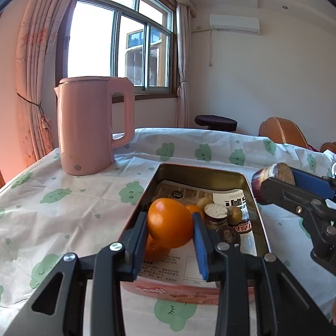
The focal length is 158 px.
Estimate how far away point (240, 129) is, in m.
2.258
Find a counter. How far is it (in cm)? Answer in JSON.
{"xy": [71, 204], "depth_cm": 22.2}
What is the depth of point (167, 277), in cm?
14.1
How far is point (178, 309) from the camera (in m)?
0.111
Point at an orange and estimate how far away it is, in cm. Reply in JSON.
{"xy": [169, 225], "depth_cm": 10.0}
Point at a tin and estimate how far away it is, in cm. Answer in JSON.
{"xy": [201, 169], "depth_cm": 26.4}
